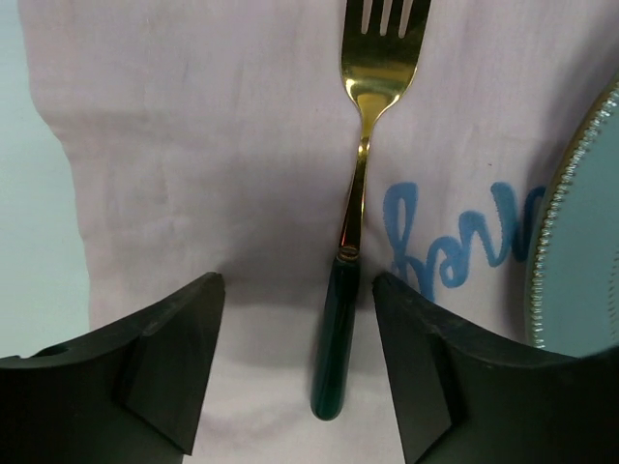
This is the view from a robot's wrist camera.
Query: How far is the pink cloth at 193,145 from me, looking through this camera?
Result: I'd estimate 0.133 metres.
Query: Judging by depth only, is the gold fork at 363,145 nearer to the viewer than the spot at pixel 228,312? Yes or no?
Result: Yes.
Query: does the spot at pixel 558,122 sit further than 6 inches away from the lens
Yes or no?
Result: No.
